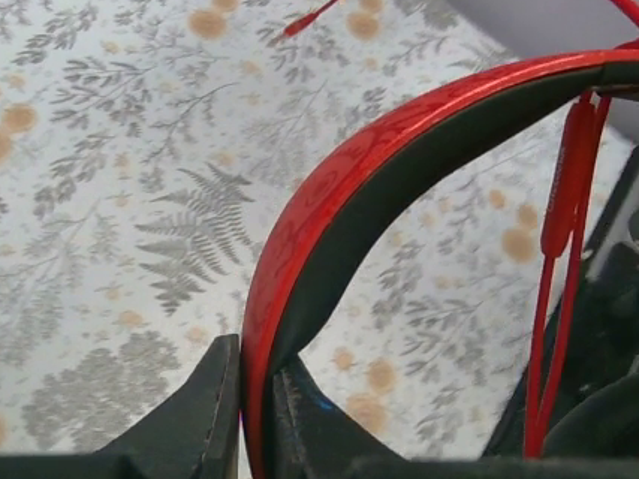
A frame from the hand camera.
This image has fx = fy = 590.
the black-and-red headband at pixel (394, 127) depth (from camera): 122 mm
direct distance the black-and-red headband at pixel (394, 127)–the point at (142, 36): 549 mm
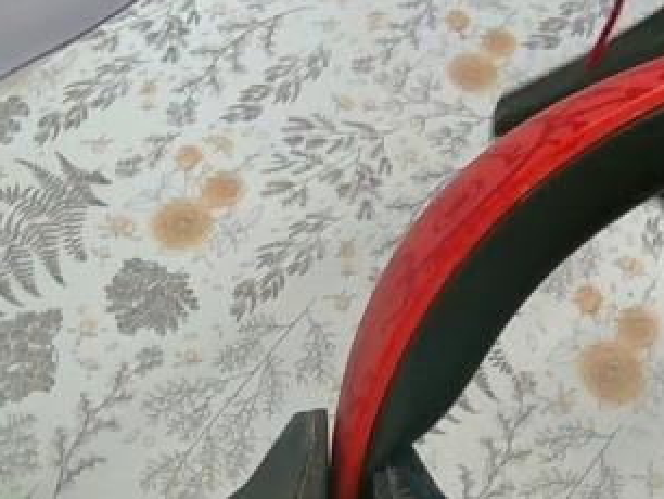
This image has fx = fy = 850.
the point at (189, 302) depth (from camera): 577 mm
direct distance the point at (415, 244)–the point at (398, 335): 14 mm
